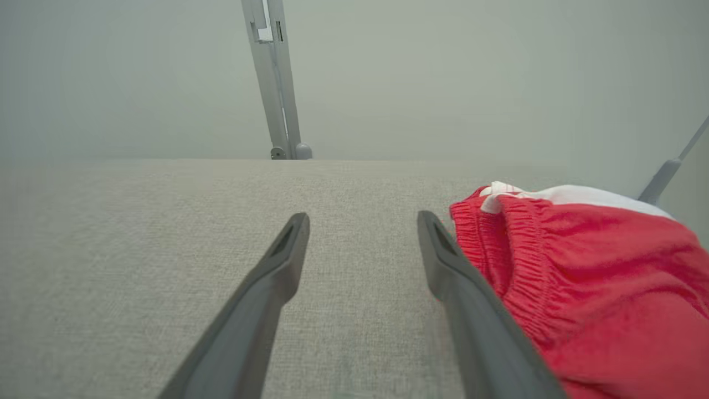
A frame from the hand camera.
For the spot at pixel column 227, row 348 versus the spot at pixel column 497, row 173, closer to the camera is the spot at pixel column 227, row 348.
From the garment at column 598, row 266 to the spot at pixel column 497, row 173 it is 22 centimeters.
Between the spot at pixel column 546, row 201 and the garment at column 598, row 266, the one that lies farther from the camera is the spot at pixel column 546, row 201.
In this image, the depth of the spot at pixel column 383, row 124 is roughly 60 centimeters.
